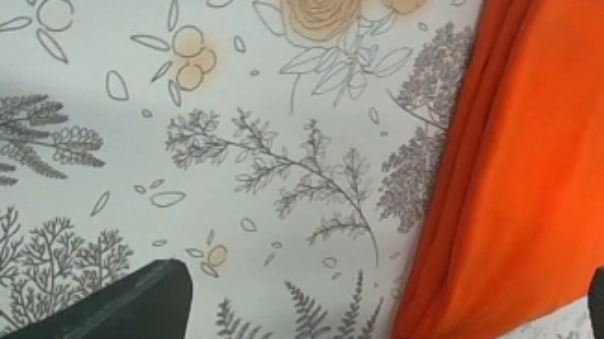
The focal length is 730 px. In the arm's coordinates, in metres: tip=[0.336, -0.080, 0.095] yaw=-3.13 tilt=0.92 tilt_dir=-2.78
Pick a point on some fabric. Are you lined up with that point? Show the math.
Fabric: pixel (586, 45)
Where the gripper would land, going straight down: (144, 146)
Gap right in the image ≈ 0.210 m
Gap up in the image ≈ -0.033 m (as if seen from straight overhead; perspective puts the point's pixel above the landing spot)
Image right, in the arm's axes = (cos(yaw), sin(yaw)) = (cos(-3.13), sin(-3.13)) = (-1.000, -0.012)
Image up, in the arm's axes = (-sin(yaw), cos(yaw)) = (0.012, -1.000)
Move = gap right × image right + gap up × image up = 0.210 × (-1.000, -0.012) + (-0.033) × (0.012, -1.000) = (-0.210, 0.030) m
Target = tip + move = (0.336, -0.080) + (-0.210, 0.030) = (0.126, -0.050) m
Distance to move = √((-0.210)² + 0.030²) = 0.212 m
Lined up (within 0.02 m)? 0.212 ≥ 0.02, so no
